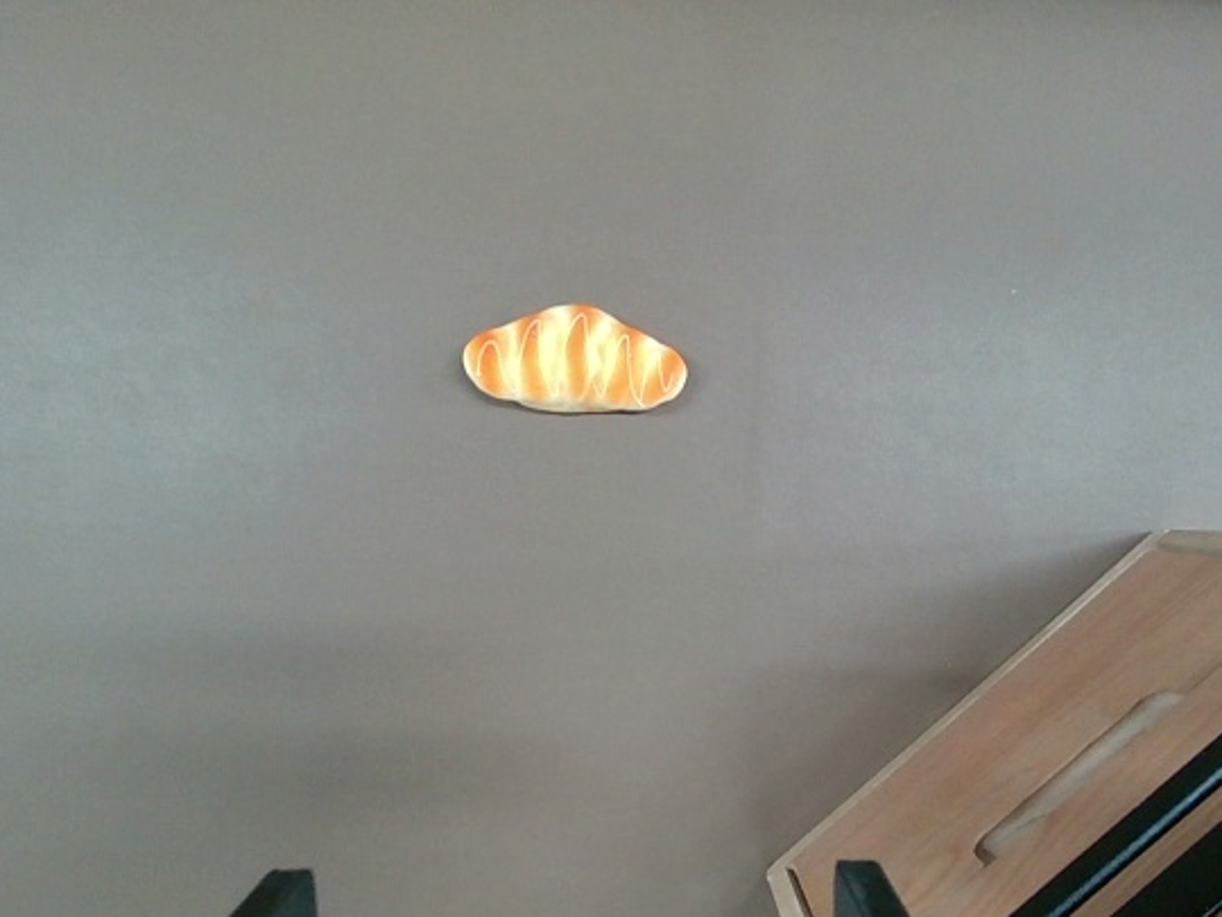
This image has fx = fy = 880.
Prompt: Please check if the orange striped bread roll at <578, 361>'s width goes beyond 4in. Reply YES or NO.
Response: NO

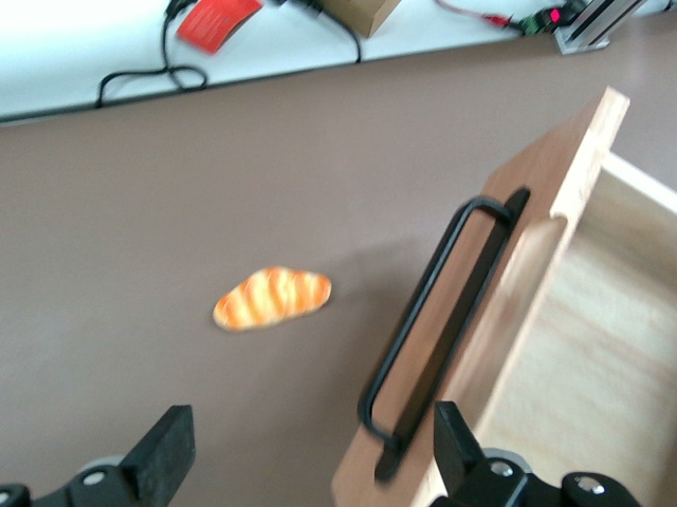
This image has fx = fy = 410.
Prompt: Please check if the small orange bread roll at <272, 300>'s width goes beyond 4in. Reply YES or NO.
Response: NO

